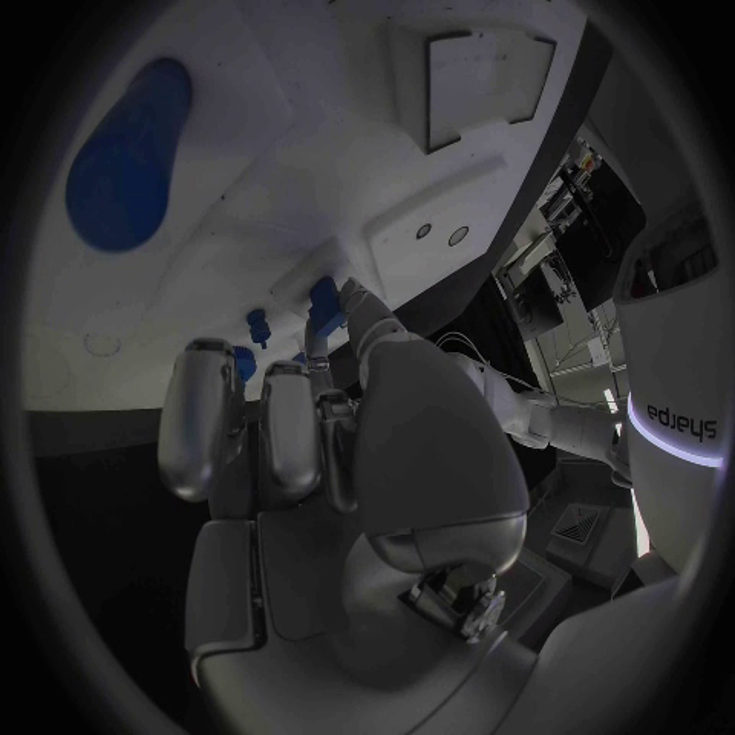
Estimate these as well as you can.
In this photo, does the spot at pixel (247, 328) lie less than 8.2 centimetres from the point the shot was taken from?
no
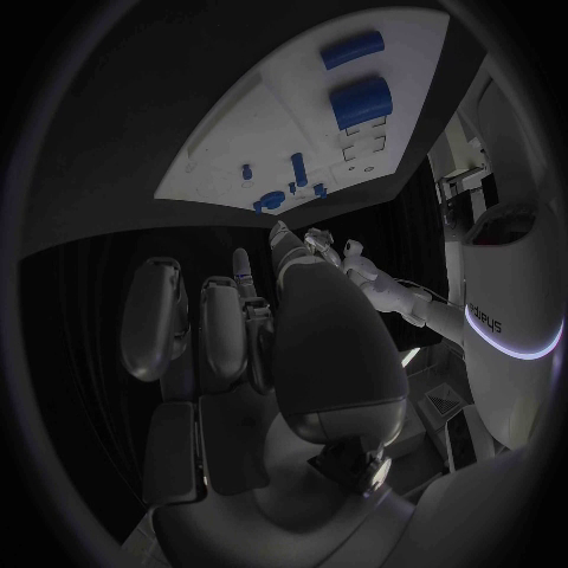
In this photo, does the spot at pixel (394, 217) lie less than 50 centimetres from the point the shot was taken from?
no
